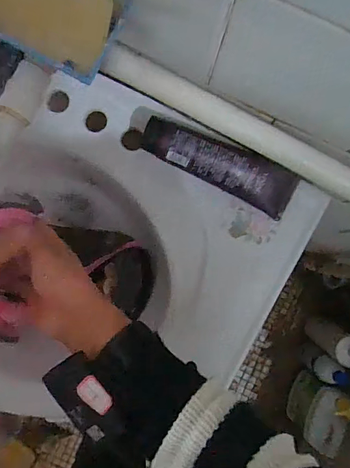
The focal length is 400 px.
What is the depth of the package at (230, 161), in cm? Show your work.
Opposite edges: (146, 123), (290, 199)
Real size: about 19.3 cm
Apparent size = sqrt((290 - 146)^2 + (199 - 123)^2) = 163 px
Depth = focal length * real size / apparent size = 400 * 19.3 / 163 = 47.4 cm
